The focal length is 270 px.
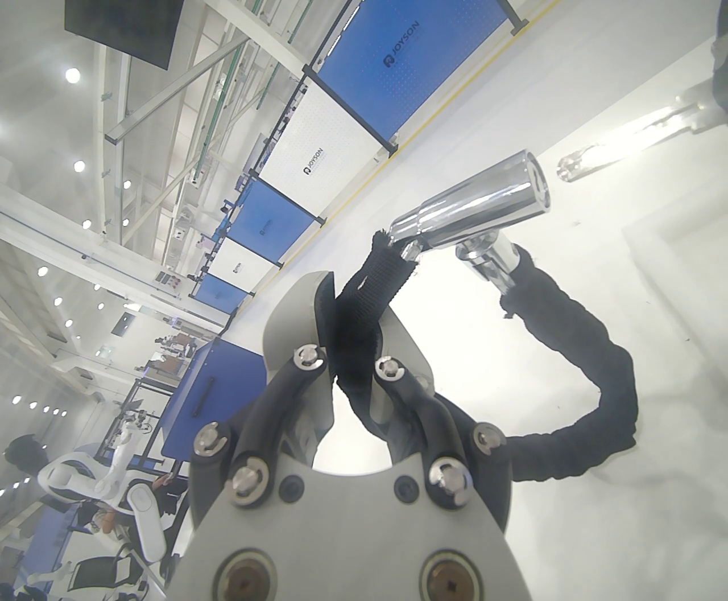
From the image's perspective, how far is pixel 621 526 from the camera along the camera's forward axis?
0.184 m

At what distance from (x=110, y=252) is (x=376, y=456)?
6.296 m

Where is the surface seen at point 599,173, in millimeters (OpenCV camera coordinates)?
(325, -168, 339)

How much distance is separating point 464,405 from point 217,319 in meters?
6.487

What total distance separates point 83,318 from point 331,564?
7.910m

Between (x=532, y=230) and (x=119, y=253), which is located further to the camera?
(x=119, y=253)

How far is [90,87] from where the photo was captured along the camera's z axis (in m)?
3.327

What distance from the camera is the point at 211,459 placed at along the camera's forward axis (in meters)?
0.067

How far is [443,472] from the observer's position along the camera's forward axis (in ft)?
0.199

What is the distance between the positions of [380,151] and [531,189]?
355.8cm

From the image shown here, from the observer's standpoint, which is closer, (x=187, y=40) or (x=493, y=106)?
(x=493, y=106)

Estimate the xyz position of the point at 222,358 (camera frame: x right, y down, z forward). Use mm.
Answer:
(-495, 218, 1016)

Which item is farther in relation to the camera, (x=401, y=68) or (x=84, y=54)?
(x=84, y=54)

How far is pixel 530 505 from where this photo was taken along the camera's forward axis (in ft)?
0.788

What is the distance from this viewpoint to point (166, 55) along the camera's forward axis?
2.597 meters

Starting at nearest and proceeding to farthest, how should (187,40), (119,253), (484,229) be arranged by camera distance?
1. (484,229)
2. (187,40)
3. (119,253)

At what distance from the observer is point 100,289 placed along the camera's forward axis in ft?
18.503

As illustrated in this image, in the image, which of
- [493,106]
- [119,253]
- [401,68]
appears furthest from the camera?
[119,253]

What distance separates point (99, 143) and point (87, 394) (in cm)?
464.0

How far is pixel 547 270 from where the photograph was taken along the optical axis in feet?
1.115

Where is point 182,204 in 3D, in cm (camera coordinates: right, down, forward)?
(-335.7, -188.4, 519.2)

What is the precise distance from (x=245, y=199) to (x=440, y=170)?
2934 millimetres

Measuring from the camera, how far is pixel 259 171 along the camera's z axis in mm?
3540
